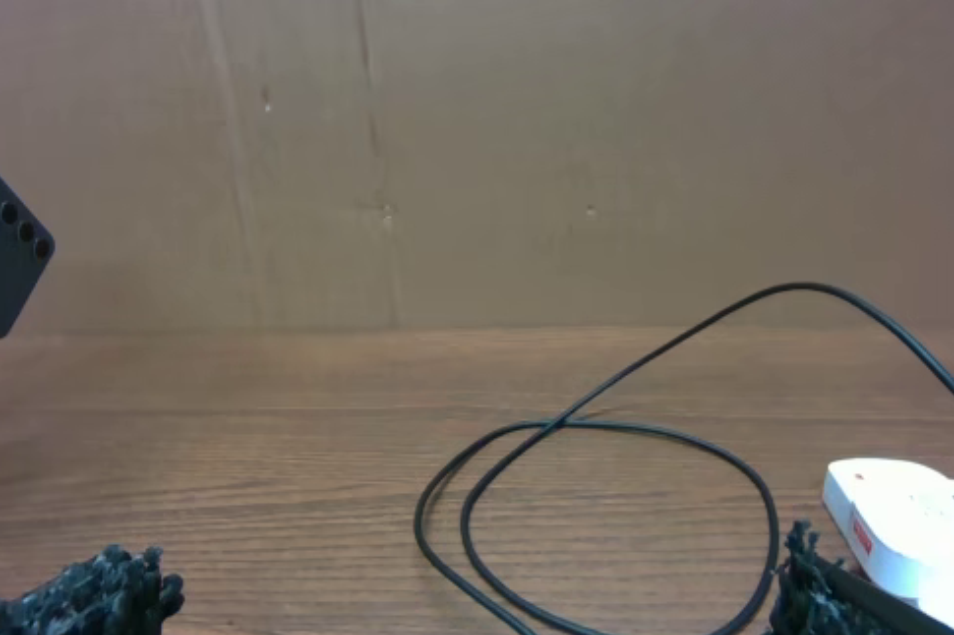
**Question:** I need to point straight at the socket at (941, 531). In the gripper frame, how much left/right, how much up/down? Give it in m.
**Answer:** It's 0.200 meters right and 0.112 meters down in the gripper's frame.

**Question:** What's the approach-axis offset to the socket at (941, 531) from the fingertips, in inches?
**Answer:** About 5.7 inches along the axis.

